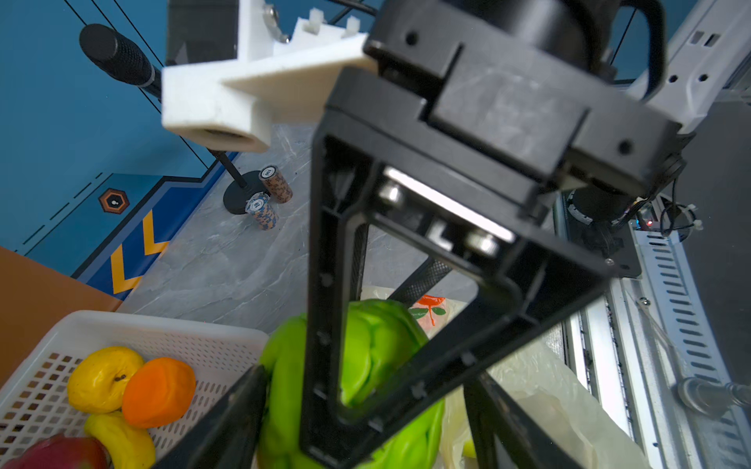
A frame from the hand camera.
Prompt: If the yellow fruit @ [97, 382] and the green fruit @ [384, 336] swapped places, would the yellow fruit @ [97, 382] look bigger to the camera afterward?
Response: Yes

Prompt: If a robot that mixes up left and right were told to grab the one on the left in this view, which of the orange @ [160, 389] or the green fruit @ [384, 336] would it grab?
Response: The green fruit

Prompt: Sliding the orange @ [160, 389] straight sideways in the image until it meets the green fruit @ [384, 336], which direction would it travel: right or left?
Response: Right

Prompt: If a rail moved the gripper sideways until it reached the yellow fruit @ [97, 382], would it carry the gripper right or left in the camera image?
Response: Left

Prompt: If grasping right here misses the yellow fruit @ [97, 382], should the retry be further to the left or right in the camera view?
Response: Left

